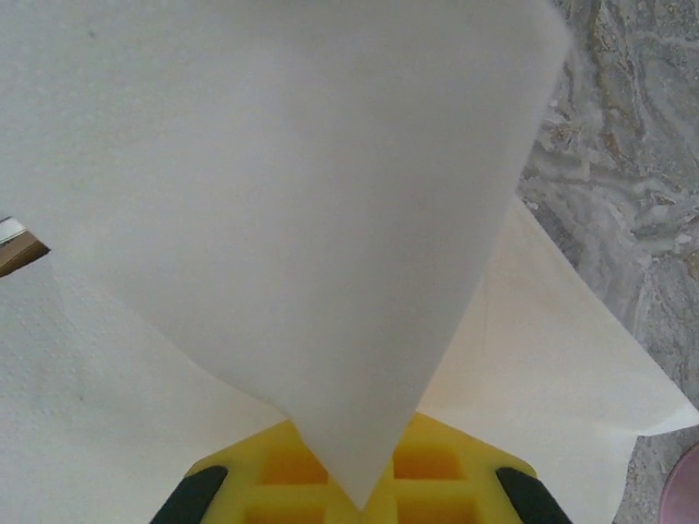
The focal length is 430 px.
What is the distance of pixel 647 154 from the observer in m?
0.27

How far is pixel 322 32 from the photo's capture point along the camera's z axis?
0.699ft

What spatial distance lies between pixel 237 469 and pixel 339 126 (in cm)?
16.7

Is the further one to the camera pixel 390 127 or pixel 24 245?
pixel 390 127

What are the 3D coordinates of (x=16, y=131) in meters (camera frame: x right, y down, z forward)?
(-0.141, -0.055, 0.177)

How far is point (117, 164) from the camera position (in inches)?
7.06

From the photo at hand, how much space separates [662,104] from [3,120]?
35.8cm

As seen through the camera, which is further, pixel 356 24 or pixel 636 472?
pixel 636 472

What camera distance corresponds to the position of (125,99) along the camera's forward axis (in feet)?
0.62

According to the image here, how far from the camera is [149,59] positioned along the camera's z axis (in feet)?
0.64

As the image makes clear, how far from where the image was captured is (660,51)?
0.883 ft

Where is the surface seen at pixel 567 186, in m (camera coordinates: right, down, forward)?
(0.130, -0.047, 0.261)

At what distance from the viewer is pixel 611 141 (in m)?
0.27

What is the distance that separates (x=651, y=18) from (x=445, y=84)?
159 millimetres

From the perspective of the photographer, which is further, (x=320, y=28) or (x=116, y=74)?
(x=320, y=28)

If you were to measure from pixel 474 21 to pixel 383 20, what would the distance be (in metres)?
0.06

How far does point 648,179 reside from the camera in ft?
0.89
